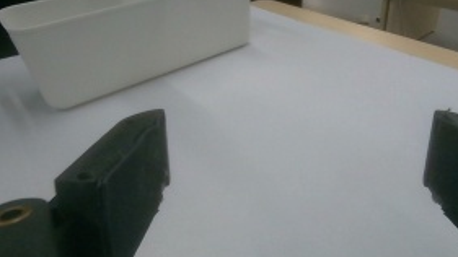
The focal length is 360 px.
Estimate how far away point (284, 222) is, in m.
0.240
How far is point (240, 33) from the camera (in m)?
0.472
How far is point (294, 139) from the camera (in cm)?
31.6
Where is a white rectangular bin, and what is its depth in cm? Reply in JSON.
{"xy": [106, 36], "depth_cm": 36.1}
